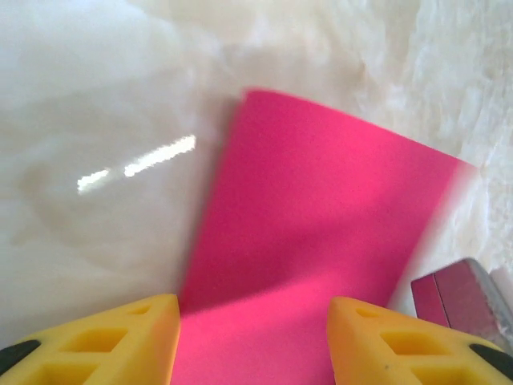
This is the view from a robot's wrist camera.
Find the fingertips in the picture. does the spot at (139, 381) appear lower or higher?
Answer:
lower
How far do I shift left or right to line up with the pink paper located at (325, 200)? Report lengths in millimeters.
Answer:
29 right
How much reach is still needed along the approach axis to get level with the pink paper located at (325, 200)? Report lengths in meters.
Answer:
0.045
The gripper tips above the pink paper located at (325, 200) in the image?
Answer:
no
